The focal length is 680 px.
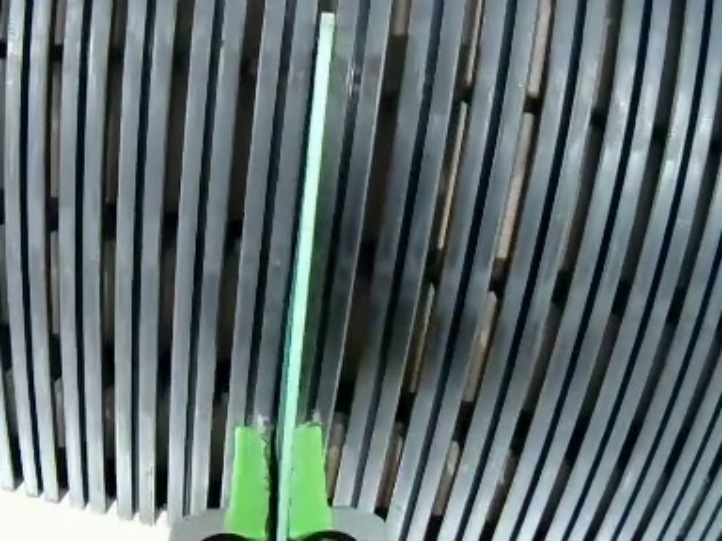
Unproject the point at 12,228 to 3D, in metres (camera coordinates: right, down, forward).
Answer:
(-0.090, -0.011, 0.161)

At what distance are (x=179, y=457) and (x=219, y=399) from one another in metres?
0.02

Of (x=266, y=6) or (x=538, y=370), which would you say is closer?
(x=266, y=6)

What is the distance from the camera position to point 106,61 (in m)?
0.15

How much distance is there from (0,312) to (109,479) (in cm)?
6.1

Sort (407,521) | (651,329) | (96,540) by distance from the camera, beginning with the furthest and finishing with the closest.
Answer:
(96,540), (407,521), (651,329)

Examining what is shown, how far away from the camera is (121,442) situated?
0.18 metres

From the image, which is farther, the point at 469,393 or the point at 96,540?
the point at 96,540

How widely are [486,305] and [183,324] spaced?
0.08 metres

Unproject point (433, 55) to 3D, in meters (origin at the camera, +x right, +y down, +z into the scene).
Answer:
(0.017, -0.049, 0.149)

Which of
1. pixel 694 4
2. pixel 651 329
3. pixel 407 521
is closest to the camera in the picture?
pixel 694 4

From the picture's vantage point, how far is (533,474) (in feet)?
0.60

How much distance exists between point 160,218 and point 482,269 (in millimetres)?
79

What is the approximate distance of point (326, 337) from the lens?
16.8cm

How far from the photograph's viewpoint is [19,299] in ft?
0.55

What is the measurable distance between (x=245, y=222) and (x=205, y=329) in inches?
1.20

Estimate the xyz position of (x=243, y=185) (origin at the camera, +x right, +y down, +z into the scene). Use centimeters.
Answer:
(-2.8, -2.1, 16.1)

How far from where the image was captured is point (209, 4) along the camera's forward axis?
144mm

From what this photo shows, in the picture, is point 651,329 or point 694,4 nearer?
point 694,4

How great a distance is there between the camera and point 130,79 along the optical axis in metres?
0.15

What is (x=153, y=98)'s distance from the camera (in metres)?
0.15

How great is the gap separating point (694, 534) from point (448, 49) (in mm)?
163

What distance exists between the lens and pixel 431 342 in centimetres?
16.9
